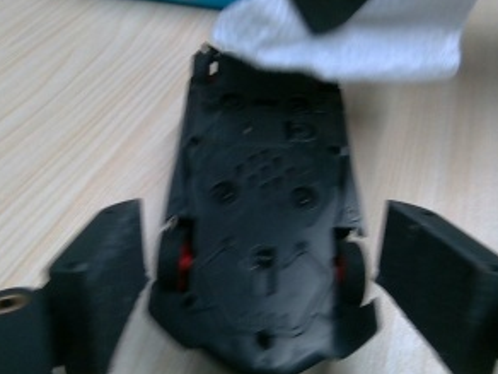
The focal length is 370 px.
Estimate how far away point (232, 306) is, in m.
0.087
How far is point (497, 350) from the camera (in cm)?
6.8
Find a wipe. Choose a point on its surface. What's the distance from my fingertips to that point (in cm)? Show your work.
Where the fingertips would meet: pixel (261, 224), depth ≈ 11.4 cm
Wipe: pixel (394, 45), depth ≈ 13.6 cm
Forward = object depth - fingertip depth = 13.6 - 11.4 = 2.2 cm
Right of the fingertips ≈ 5.1 cm
Down from the fingertips ≈ -6.4 cm
Straight-line distance = √(forward² + right² + down²) = √(2.2² + 5.1² + (-6.4)²) = 8.5 cm
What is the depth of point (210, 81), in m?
0.145
